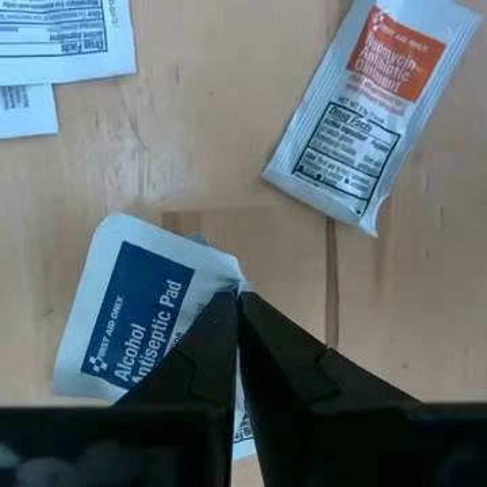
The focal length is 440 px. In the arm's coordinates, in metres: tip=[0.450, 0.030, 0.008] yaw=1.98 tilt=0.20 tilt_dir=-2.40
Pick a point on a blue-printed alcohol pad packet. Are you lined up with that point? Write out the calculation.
Blue-printed alcohol pad packet: pixel (127, 336)
Where the gripper would land: (243, 290)
Error right in the image ~ -0.033 m
Error up in the image ~ -0.011 m
Image right, in the arm's axes = (cos(yaw), sin(yaw)) = (cos(1.98), sin(1.98)) = (-0.398, 0.917)
Image up, in the arm's axes = (-sin(yaw), cos(yaw)) = (-0.917, -0.398)
Move = error right * image right + error up * image up = -0.033 * (-0.398, 0.917) + (-0.011) * (-0.917, -0.398) = (0.023, -0.026) m
New position = tip + move = (0.450, 0.030) + (0.023, -0.026) = (0.473, 0.004) m
Distance to move = sqrt(0.023**2 + (-0.026)**2) = 0.035 m
Lined up (within 0.02 m)? 0.035 >= 0.02, so no
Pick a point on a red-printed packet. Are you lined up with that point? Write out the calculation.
Red-printed packet: pixel (371, 108)
Where the gripper would land: (243, 290)
Error right in the image ~ 0.034 m
Error up in the image ~ 0.053 m
Image right, in the arm's axes = (cos(yaw), sin(yaw)) = (cos(1.98), sin(1.98)) = (-0.398, 0.917)
Image up, in the arm's axes = (-sin(yaw), cos(yaw)) = (-0.917, -0.398)
Move = error right * image right + error up * image up = 0.034 * (-0.398, 0.917) + 0.053 * (-0.917, -0.398) = (-0.062, 0.010) m
New position = tip + move = (0.450, 0.030) + (-0.062, 0.010) = (0.388, 0.040) m
Distance to move = sqrt((-0.062)**2 + 0.010**2) = 0.063 m
Lined up (within 0.02 m)? 0.063 >= 0.02, so no
